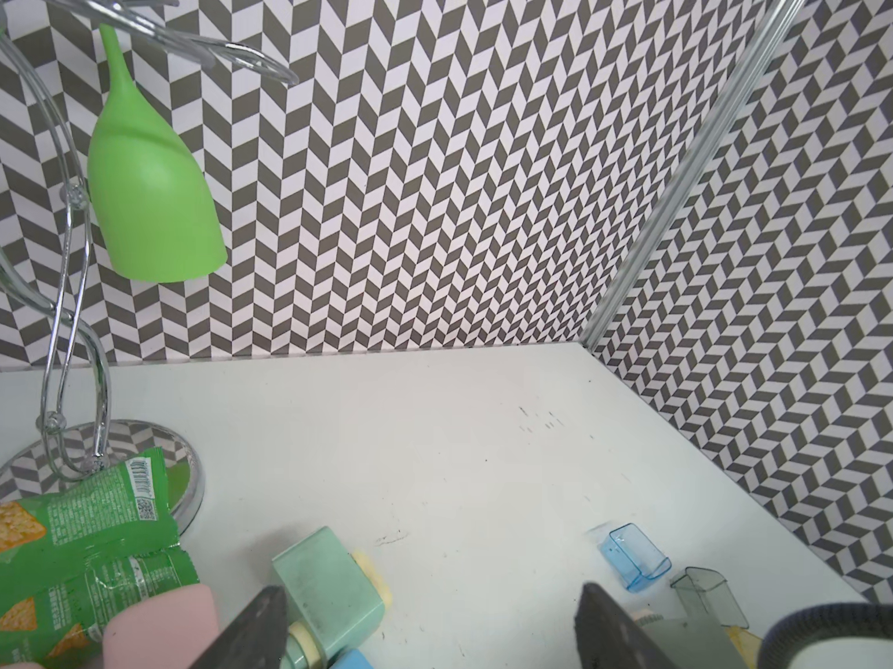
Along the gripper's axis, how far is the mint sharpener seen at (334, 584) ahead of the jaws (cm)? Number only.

13.4

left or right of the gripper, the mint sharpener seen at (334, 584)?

left

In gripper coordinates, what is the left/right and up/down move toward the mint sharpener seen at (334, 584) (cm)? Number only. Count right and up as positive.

(-6.0, -17.9)

